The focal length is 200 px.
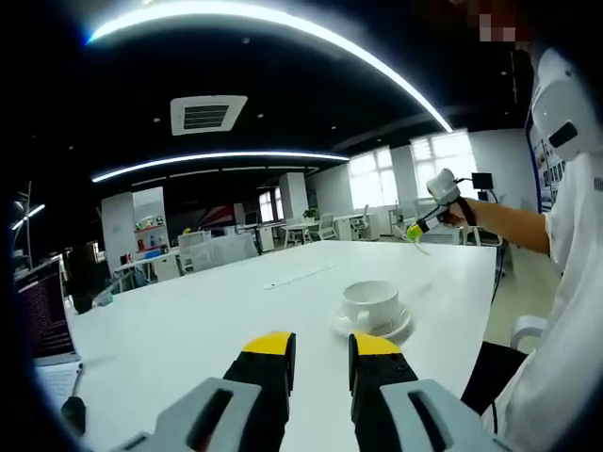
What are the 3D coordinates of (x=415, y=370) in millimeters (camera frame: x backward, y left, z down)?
(-203, -131, 168)

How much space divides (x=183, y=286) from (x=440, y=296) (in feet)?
3.080

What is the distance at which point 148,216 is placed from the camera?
2.809 meters

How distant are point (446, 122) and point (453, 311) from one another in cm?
426.1

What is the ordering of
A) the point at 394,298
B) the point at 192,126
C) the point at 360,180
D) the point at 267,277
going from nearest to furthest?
the point at 394,298, the point at 267,277, the point at 192,126, the point at 360,180

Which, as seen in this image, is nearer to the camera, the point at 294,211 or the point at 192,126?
the point at 192,126

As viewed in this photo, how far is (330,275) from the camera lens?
669 mm

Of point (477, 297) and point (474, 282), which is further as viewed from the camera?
point (474, 282)

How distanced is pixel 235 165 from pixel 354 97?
357.3 cm

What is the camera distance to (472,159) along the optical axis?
3.012 m

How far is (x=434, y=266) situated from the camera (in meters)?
0.565

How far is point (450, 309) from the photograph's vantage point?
0.317m

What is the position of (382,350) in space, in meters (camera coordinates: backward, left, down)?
(-0.086, -0.033, 0.054)

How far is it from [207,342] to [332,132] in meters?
4.268

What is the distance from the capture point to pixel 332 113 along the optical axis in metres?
2.866

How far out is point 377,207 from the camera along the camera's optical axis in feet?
18.098

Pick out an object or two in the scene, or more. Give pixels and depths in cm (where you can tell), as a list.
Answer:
- white saucer (394, 329): 28.9 cm
- white cup (369, 303)
- dark mouse (72, 409)
- laptop (44, 320)
- white table (207, 320): 41.6 cm

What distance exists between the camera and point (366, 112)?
9.523ft
